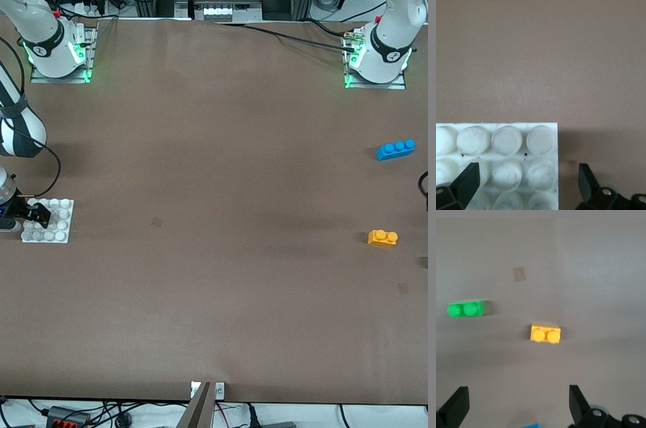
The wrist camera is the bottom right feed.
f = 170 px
| depth reading for the yellow block at (545, 333) (metres) | 0.365 |
| depth reading for point (503, 233) (metres) | 0.357 |
| depth reading for point (565, 315) (metres) | 0.399 |
| depth reading for point (476, 285) (metres) | 0.370 |
| depth reading for point (485, 401) (metres) | 0.419 |
